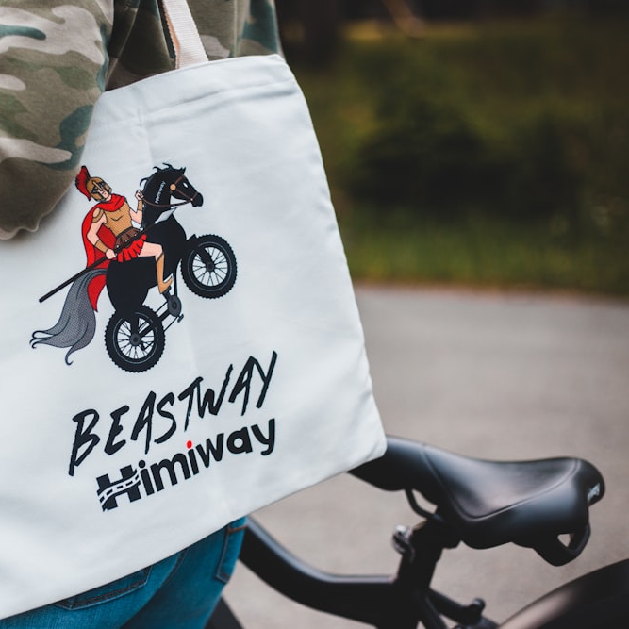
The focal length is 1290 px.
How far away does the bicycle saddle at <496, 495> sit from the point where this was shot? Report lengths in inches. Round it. ~56 in
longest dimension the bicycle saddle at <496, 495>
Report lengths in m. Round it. ~0.27 m
